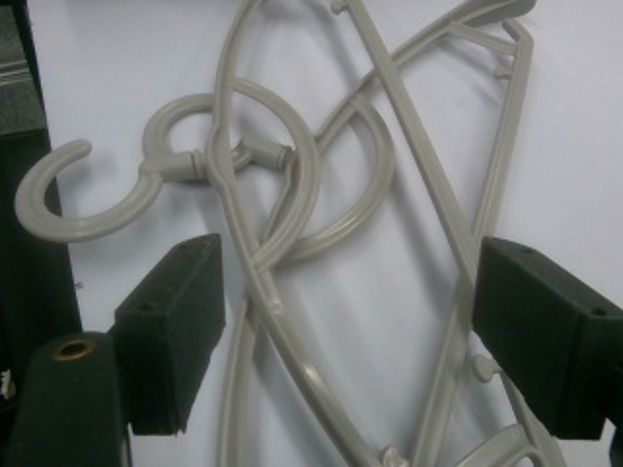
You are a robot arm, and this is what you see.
estimated depth of pixel <119, 250> ... 194 mm.
range to pixel <618, 22> ... 331 mm.
pixel <294, 156> depth value ... 222 mm.
direct distance pixel <586, 446>–pixel <378, 162> ... 153 mm.
distance from camera to pixel <586, 446> ... 164 mm.
